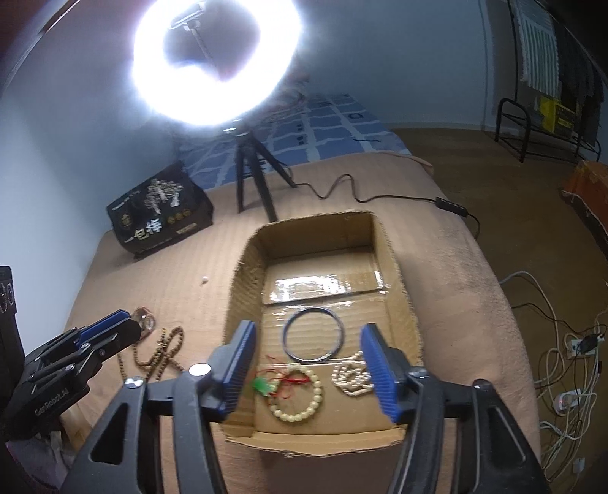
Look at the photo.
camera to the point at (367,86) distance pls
120.8 cm
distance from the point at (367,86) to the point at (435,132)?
59.5 cm
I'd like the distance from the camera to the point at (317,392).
21.5 cm
